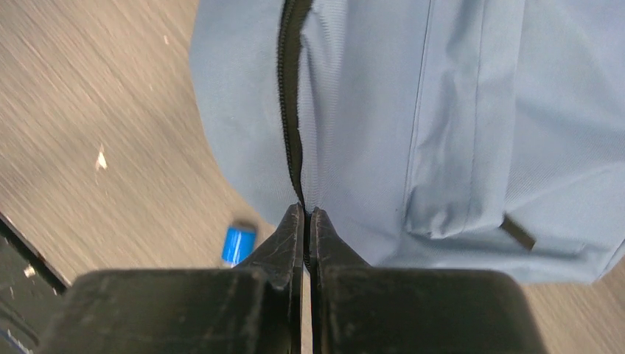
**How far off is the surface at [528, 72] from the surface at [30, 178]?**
0.430 m.

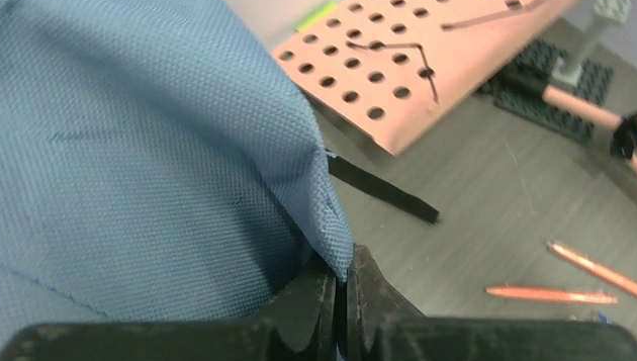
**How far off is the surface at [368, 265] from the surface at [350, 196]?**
0.407 m.

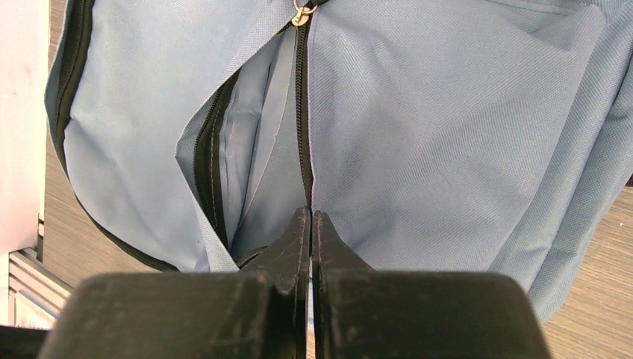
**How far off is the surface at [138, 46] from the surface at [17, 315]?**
0.642 m.

